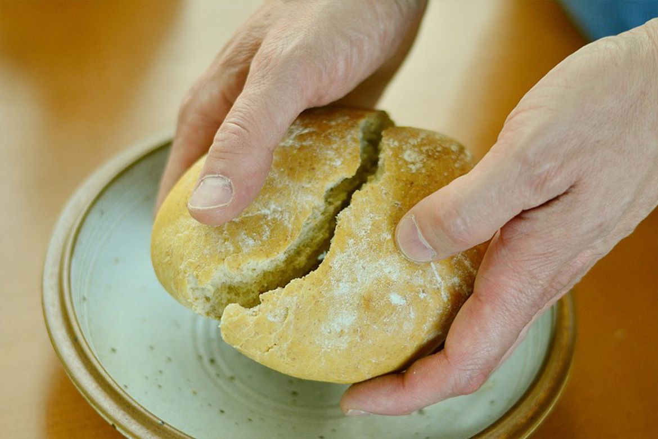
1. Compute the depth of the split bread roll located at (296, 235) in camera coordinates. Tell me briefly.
13.7 inches.
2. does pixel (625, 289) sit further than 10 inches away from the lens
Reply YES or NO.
YES.
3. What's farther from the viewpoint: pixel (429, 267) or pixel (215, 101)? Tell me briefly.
I'd go with pixel (215, 101).
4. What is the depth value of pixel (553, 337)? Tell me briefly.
The depth is 15.1 inches.
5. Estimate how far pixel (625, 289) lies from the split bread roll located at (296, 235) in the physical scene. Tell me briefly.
Around 7.3 inches, point to point.
